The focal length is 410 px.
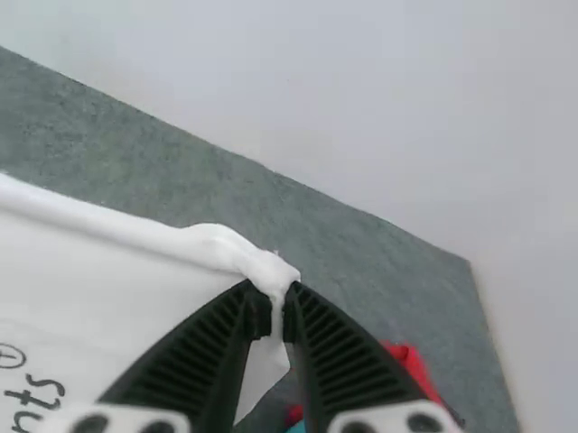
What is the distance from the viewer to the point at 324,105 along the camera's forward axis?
0.492 meters

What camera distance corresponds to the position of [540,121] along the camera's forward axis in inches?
19.23

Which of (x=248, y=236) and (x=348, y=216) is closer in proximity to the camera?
(x=248, y=236)

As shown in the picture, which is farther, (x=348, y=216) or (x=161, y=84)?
(x=348, y=216)

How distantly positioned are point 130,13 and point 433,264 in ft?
1.695

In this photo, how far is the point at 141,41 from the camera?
0.447 metres

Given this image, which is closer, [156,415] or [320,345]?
[156,415]

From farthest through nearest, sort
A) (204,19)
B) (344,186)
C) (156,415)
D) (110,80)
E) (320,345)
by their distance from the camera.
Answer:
(344,186) → (110,80) → (204,19) → (320,345) → (156,415)

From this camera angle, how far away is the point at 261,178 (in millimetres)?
539

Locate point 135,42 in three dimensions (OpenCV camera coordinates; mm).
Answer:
(-178, -191, 449)

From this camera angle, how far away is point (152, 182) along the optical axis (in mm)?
442

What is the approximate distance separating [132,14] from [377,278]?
418mm

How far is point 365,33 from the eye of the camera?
43.0 centimetres

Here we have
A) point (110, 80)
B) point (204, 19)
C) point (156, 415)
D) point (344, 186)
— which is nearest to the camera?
point (156, 415)

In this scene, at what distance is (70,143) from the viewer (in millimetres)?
418

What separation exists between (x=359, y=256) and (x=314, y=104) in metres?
0.207

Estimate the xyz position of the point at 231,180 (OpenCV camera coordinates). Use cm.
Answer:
(-8.3, -4.5, 50.6)

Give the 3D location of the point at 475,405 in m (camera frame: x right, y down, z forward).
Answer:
(0.211, 0.225, 0.486)

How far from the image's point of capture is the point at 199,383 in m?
0.087

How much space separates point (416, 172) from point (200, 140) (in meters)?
0.292

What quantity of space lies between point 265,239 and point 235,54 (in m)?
0.210

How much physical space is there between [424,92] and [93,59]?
1.246 ft

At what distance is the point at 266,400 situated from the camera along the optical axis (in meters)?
0.359
